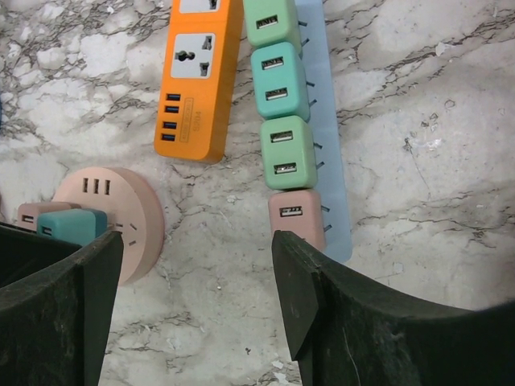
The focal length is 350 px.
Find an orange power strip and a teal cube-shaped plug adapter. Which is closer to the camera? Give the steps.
Orange power strip: pixel (205, 24), depth ≈ 25.9 cm
Teal cube-shaped plug adapter: pixel (281, 96), depth ≈ 19.7 cm
Comparison: 19.7 < 25.9
Closer: teal cube-shaped plug adapter
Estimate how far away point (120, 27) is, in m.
0.325
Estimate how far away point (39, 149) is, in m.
0.365
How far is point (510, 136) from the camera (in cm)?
21.5
